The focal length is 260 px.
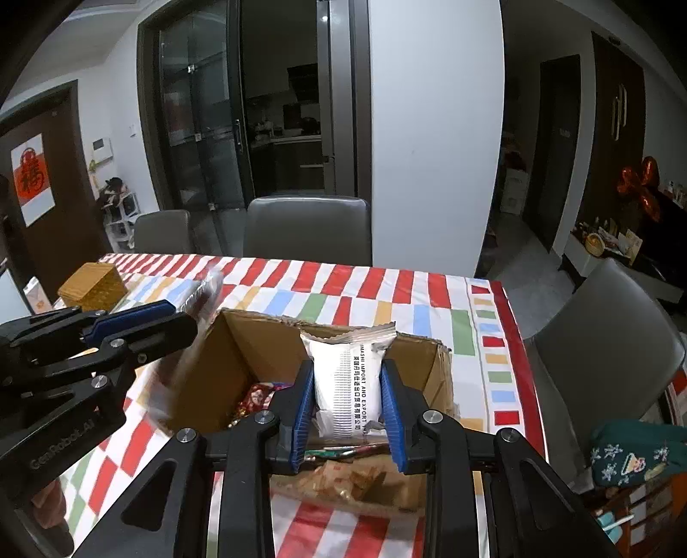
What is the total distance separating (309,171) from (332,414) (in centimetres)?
348.3

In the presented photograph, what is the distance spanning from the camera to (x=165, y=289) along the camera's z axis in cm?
55.2

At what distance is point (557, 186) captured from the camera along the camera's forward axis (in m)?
1.863

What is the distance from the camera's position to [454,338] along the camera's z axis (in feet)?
1.361

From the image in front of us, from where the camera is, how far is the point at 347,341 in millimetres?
121

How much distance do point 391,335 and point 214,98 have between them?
1.723 metres

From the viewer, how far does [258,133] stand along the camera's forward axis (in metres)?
2.964

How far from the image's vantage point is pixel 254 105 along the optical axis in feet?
9.092

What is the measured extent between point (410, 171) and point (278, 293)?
91.4 cm

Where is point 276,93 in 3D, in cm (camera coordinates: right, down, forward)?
(-94.0, -269.0, 268.0)

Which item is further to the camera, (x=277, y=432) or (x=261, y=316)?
(x=261, y=316)

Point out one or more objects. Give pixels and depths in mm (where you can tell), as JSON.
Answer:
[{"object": "striped tablecloth", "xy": [386, 292], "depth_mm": 514}, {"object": "woven basket", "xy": [92, 286]}, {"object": "silver snack packet", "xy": [346, 386], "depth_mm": 104}, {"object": "grey chair", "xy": [307, 230], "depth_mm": 688}]

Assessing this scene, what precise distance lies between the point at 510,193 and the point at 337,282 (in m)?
3.130

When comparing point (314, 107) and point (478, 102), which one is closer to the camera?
point (478, 102)

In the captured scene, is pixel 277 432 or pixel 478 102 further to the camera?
pixel 478 102

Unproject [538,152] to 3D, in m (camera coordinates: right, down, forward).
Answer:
(2.222, -1.674, 2.146)

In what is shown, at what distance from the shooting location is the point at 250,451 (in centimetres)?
6.0

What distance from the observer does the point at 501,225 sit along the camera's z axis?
249.8 centimetres
